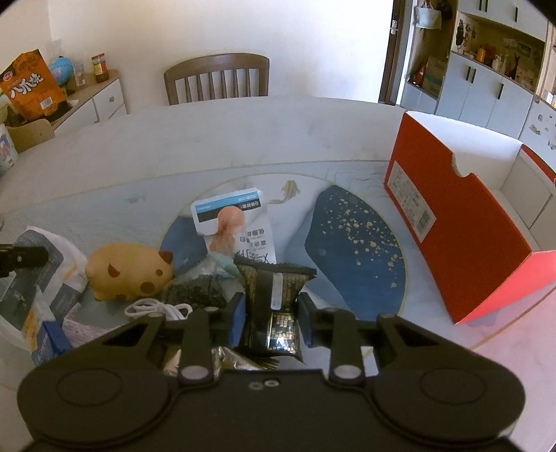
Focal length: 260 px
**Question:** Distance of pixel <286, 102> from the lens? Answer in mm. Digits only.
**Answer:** 510

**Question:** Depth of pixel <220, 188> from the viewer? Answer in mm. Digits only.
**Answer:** 307

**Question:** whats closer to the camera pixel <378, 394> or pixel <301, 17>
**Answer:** pixel <378, 394>

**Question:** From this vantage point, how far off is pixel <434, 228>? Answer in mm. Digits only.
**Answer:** 219

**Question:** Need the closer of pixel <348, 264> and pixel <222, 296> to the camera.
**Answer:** pixel <222, 296>

